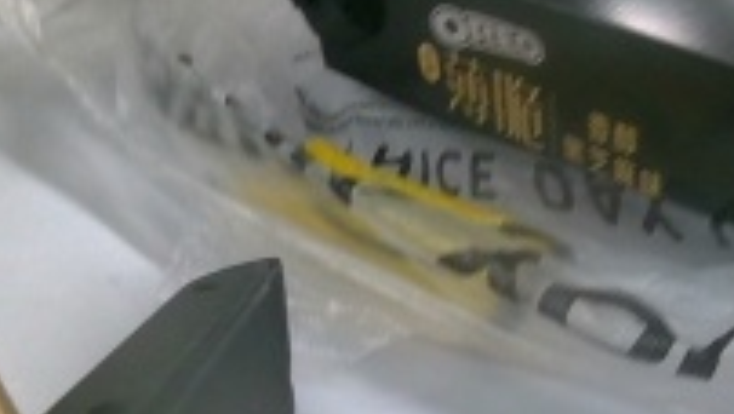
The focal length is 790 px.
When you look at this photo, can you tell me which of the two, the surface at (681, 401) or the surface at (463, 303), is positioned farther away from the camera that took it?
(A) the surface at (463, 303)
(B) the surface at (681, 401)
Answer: A
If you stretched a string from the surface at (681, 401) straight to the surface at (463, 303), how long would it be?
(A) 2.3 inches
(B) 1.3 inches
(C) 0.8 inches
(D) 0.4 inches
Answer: A
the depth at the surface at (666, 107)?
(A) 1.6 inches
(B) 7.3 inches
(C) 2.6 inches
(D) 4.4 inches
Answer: B
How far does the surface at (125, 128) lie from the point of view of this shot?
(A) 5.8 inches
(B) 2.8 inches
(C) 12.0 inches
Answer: C
